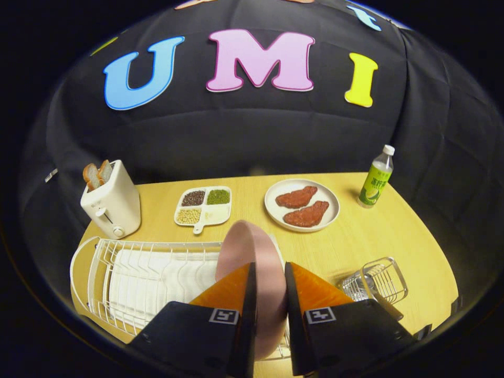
(1) Is the white plate @ column 292, row 184 too wide to fit in a gripper that opens to 40cm?
Solution: No.
(2) So if the green bottle @ column 381, row 166 were to go to where the white plate @ column 292, row 184 is, what's that move in the camera's left/right, up/down and forward/back? I need it in centimeters.
Solution: Left 21.8cm; down 4.9cm; forward 12.8cm.
